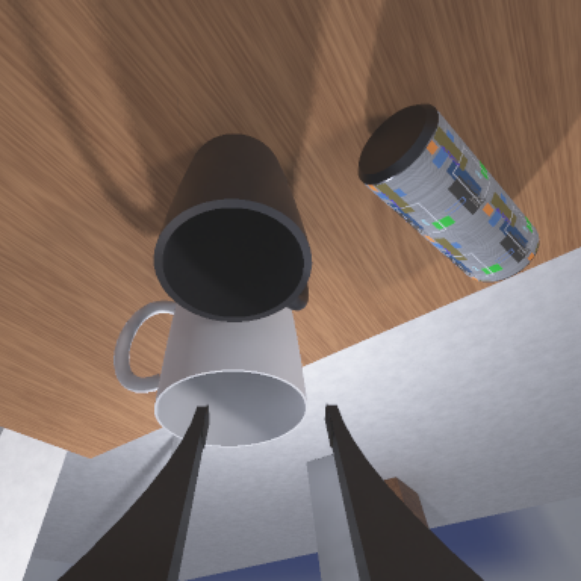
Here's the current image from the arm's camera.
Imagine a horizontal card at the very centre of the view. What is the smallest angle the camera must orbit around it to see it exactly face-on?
44°
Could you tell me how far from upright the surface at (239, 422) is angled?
0°
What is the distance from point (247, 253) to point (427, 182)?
0.115 m
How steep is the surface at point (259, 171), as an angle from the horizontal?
86°
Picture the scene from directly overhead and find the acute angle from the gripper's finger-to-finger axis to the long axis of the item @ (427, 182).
40°
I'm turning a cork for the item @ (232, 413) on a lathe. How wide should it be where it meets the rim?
0.092 m
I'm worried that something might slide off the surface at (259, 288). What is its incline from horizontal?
87°
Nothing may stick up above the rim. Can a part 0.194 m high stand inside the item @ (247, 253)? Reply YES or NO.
NO
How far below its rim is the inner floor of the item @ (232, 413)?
0.116 m
